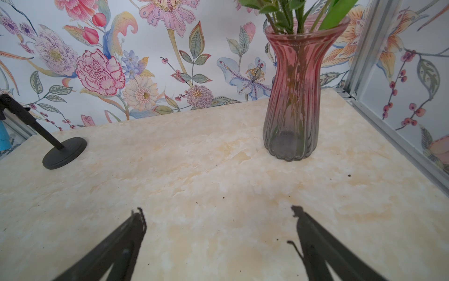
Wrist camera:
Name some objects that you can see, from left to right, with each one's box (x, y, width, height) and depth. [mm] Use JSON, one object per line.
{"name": "black microphone stand", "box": [0, 94, 87, 76], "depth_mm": 453}
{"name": "pink glass vase", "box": [263, 15, 87, 146], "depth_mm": 281}

